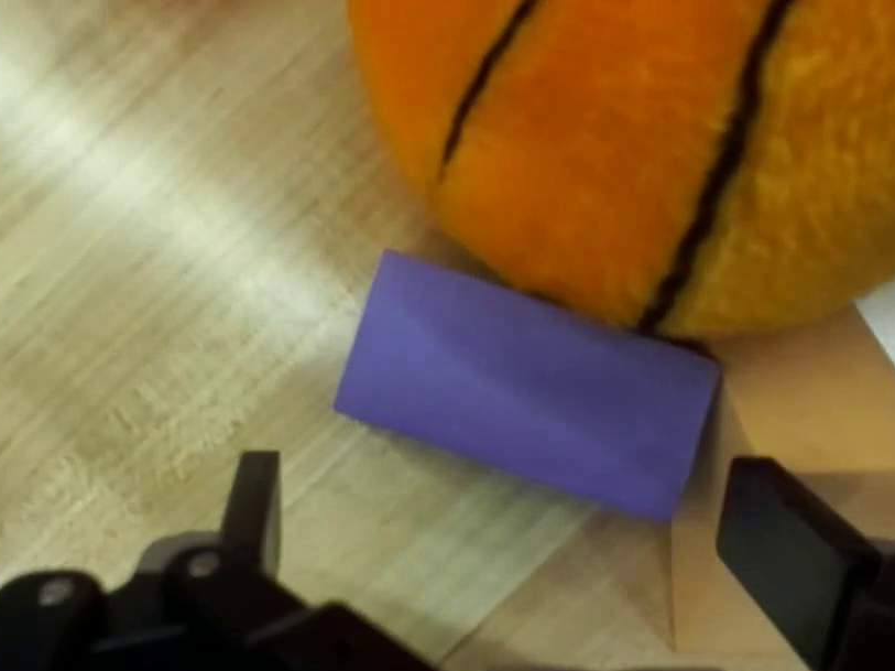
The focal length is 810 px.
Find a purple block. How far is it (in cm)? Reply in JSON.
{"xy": [531, 387], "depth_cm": 17.0}
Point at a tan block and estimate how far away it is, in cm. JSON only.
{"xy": [828, 408], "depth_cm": 15.9}
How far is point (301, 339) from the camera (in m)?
0.214
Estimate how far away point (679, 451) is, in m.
0.167
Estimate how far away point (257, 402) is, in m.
0.215
